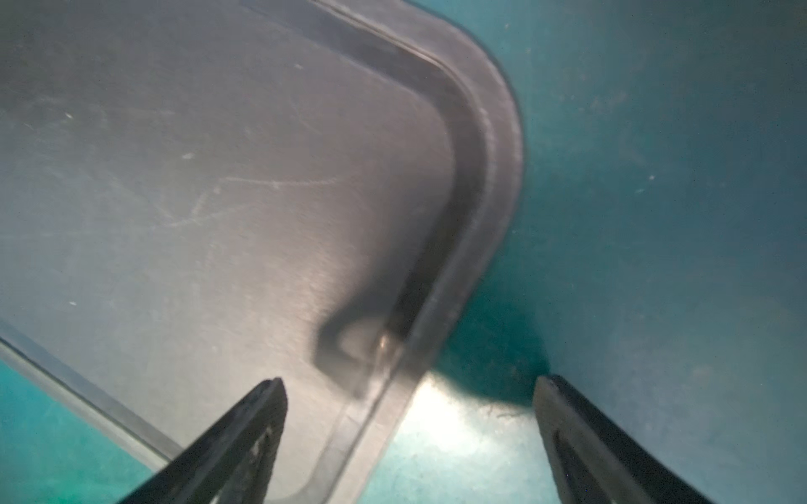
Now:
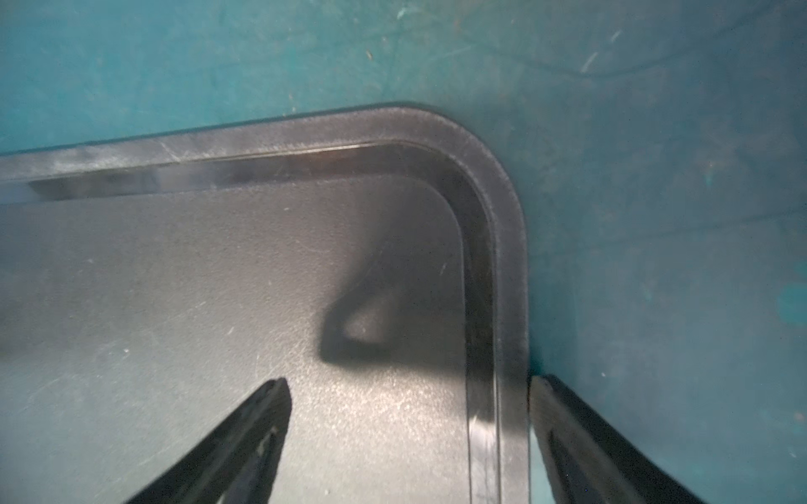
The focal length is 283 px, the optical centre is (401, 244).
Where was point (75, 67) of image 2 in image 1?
out of view
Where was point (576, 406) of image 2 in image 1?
on the gripper
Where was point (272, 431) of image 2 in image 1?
on the gripper
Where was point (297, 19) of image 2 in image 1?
out of view
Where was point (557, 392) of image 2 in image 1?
on the gripper
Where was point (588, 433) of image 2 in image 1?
on the gripper
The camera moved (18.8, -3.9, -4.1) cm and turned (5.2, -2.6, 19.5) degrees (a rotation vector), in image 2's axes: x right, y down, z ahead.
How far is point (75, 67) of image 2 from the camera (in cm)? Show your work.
Same point in image 1: out of view, so can't triangulate
Depth ≈ 11.4 cm
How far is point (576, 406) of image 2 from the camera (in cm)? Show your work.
Same point in image 1: it moves with the camera, so can't triangulate
Depth ≈ 7.7 cm
